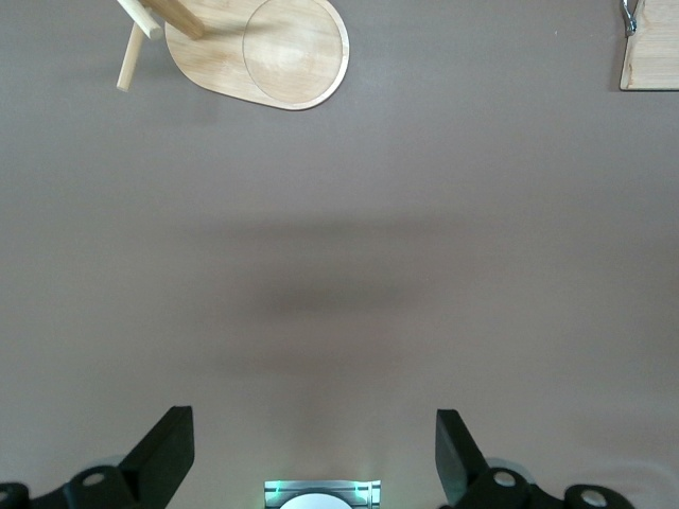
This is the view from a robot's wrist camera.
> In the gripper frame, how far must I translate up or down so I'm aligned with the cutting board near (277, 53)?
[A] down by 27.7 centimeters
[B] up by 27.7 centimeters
B
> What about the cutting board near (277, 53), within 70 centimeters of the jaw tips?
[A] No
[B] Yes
B
